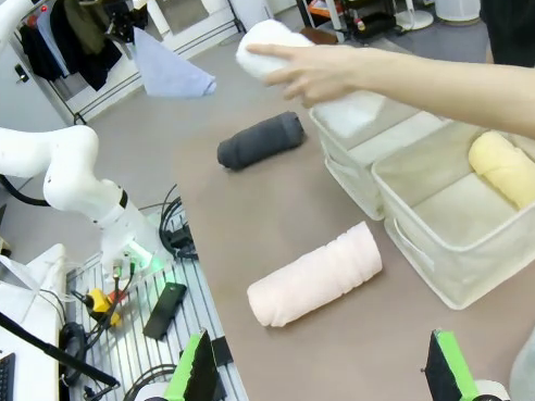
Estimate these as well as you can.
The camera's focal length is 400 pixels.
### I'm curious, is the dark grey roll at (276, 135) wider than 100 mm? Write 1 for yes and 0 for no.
0

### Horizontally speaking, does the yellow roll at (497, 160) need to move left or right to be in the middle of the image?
left

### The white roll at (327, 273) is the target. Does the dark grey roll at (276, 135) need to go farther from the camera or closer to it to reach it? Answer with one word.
closer

